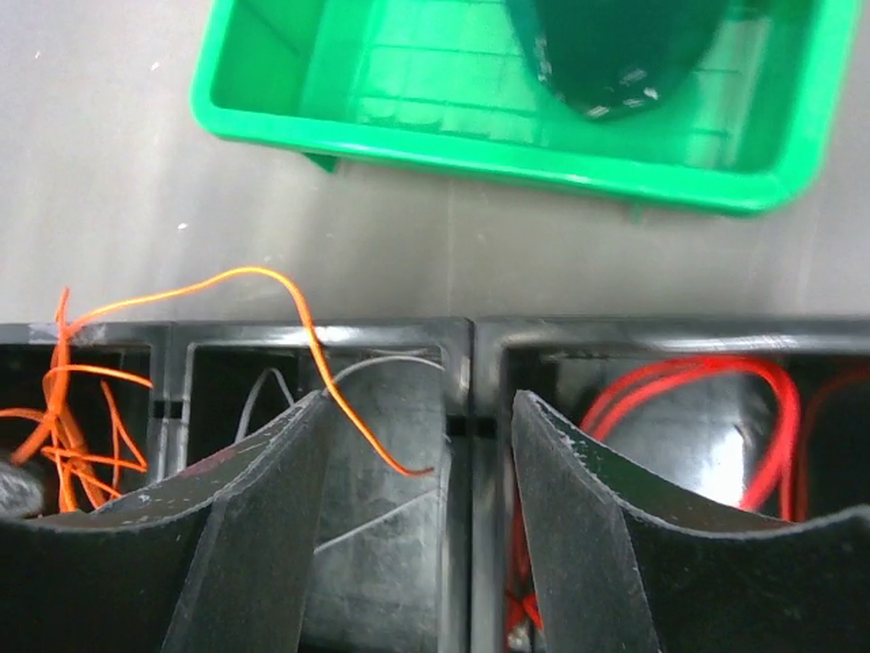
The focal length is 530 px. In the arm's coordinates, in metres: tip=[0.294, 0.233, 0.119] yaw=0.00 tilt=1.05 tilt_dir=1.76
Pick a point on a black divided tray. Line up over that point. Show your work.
Black divided tray: pixel (388, 561)
Where the gripper would land: (446, 404)
Offset right in the image ≈ -0.053 m
Offset up in the image ≈ -0.073 m
Image right, in the arm's axes = (cos(yaw), sin(yaw)) = (cos(0.00), sin(0.00)) = (1.000, 0.000)
Image up, in the arm's axes = (-sin(yaw), cos(yaw)) = (0.000, 1.000)
Move = offset right × image right + offset up × image up = -0.053 × (1.000, 0.000) + (-0.073) × (0.000, 1.000) = (-0.053, -0.073) m
New position = tip + move = (0.294, 0.233) + (-0.053, -0.073) = (0.241, 0.160) m
Distance to move = √((-0.053)² + (-0.073)²) = 0.090 m
Lined up to begin with (within 0.02 m)? 0.090 ≥ 0.02, so no
